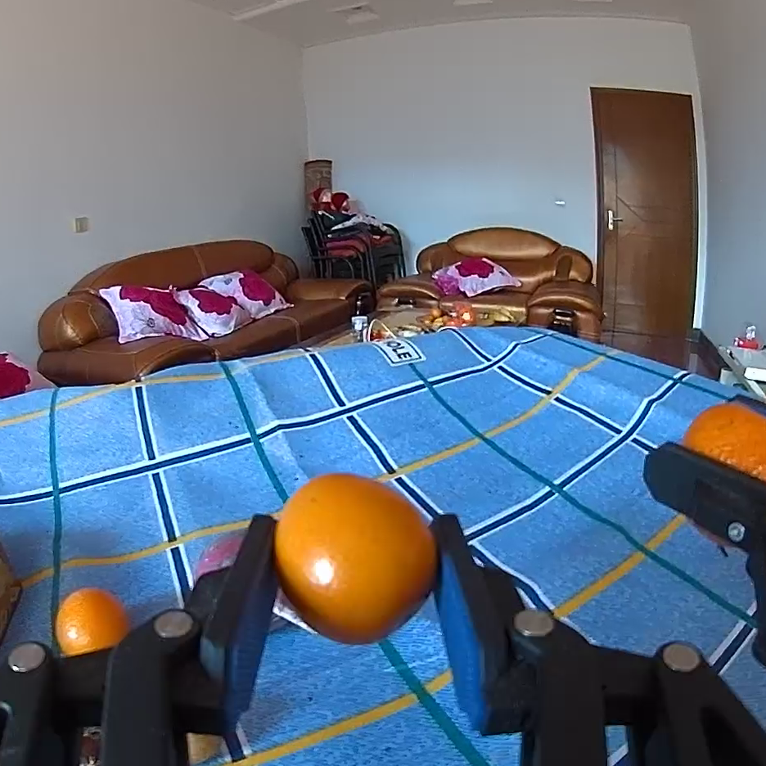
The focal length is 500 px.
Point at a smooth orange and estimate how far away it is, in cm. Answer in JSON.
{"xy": [352, 546], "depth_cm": 9.5}
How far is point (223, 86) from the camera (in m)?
3.178
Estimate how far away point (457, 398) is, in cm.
40.8
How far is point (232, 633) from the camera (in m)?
0.075
